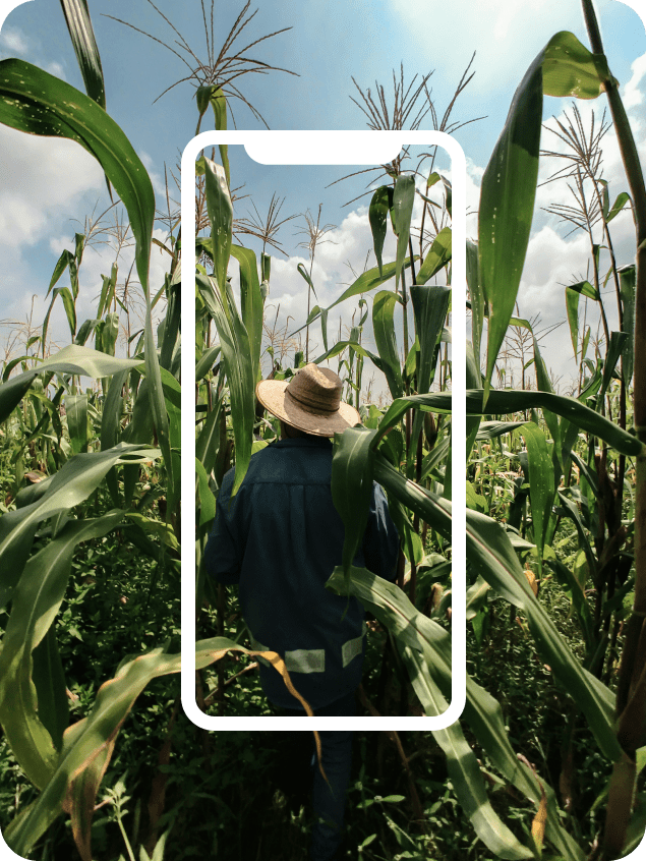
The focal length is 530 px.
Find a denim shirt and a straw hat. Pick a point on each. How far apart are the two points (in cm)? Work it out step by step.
Denim shirt: pixel (297, 567), depth ≈ 157.1 cm
Straw hat: pixel (309, 401), depth ≈ 163.7 cm
Gap across the image ≈ 49.3 cm
Depth gap = 163.7 − 157.1 = 6.6 cm
Total distance = √(gap across the image² + depth gap²) = √(49.3² + 6.6²) = 49.7 cm
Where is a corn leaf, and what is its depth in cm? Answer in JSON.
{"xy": [521, 175], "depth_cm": 81.1}
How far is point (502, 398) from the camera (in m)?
1.042
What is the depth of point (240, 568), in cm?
165.8
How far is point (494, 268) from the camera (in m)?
0.808
